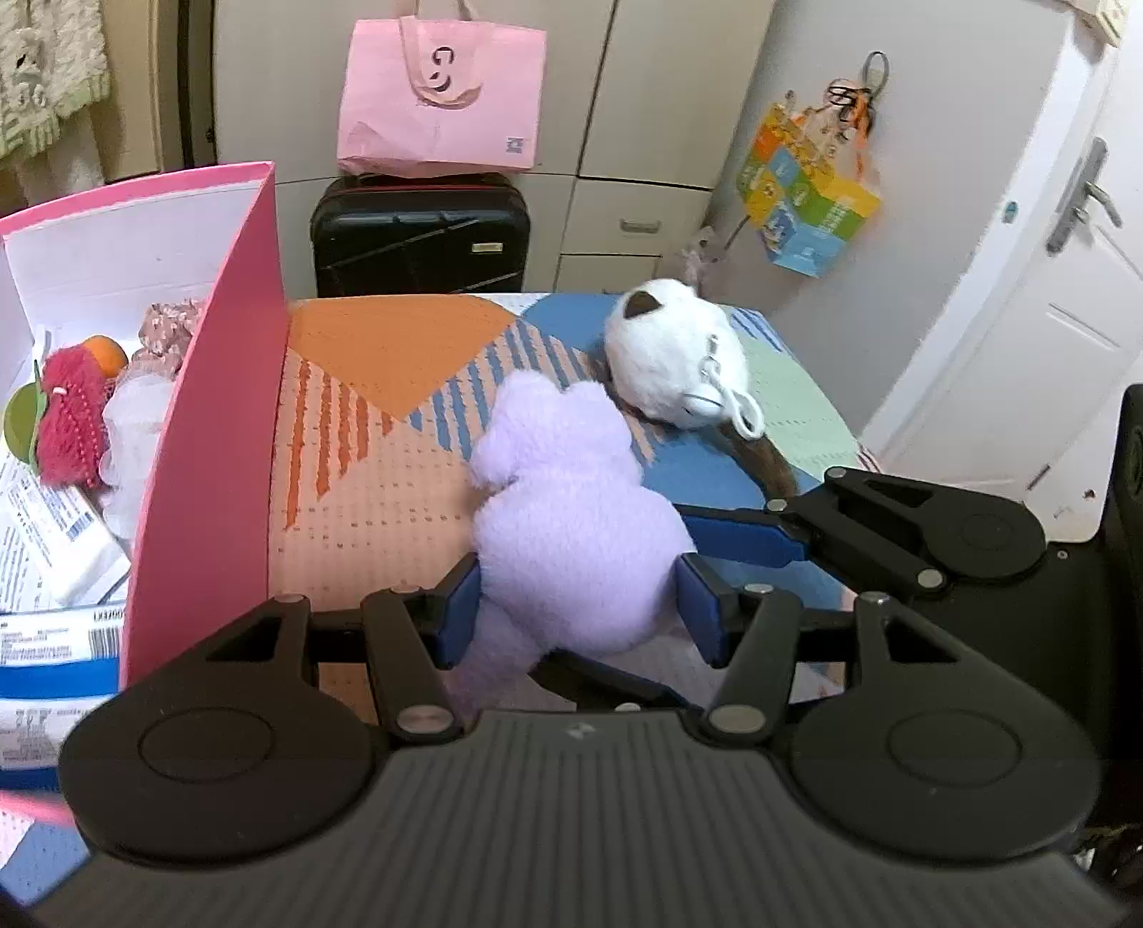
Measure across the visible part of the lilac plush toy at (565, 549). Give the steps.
Actual span ≈ 5.7 cm
Endpoints: (472, 540), (674, 561)
Span in the image = √((674 − 472)² + (561 − 540)²) = 203 px
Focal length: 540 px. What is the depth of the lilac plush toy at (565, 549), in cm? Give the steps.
Depth = focal length × actual span / span in the image = 540 × 5.7 / 203 = 15.2 cm
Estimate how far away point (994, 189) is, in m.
0.486
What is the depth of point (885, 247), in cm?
69.4
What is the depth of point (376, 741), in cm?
5.3
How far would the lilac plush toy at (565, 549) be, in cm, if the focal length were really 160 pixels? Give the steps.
Depth = focal length × actual span / span in the image = 160 × 5.7 / 203 = 4.5 cm
